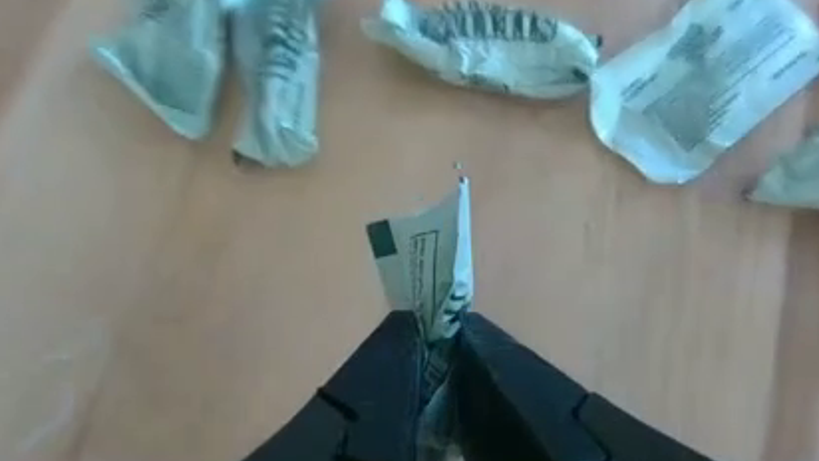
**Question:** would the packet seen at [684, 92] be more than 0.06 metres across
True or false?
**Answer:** false

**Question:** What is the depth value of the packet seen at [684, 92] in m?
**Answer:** 0.148

